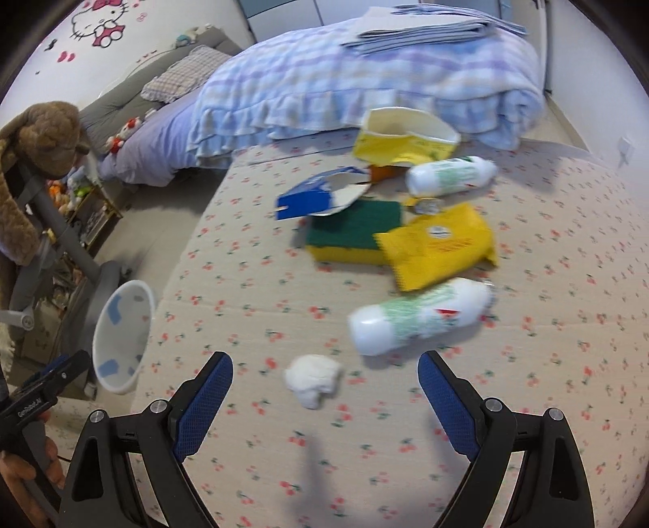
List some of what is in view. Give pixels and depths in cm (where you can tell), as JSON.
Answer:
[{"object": "torn blue box", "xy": [312, 197], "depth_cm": 21.9}, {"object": "white bottle", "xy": [418, 317], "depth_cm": 16.2}, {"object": "bin", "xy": [122, 337], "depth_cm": 35.1}, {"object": "yellow bag", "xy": [438, 244], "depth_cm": 19.5}, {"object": "mattress", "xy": [527, 366], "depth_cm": 15.0}, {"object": "brown plush toy", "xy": [37, 138]}]

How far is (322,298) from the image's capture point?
22.7cm

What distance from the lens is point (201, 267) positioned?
28.6cm

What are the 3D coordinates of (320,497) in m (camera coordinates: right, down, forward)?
(-0.005, 0.164, 0.144)

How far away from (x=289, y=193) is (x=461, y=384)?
0.226 metres

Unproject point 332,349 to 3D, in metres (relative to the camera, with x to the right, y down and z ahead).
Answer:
(0.005, 0.052, 0.203)

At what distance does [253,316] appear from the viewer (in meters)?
0.235

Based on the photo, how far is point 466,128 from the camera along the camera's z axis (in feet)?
0.786

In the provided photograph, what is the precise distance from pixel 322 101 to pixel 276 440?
39.5 centimetres

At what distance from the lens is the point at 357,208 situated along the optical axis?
22.9cm

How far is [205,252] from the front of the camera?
0.297 meters

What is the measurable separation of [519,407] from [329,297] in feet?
0.641

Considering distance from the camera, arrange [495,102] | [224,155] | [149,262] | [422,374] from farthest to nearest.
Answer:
[149,262], [224,155], [495,102], [422,374]

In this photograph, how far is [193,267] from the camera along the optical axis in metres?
0.290

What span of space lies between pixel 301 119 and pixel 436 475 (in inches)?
17.35

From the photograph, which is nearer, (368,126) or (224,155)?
(368,126)

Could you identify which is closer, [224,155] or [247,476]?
[247,476]

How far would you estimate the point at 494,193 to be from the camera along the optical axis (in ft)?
0.770
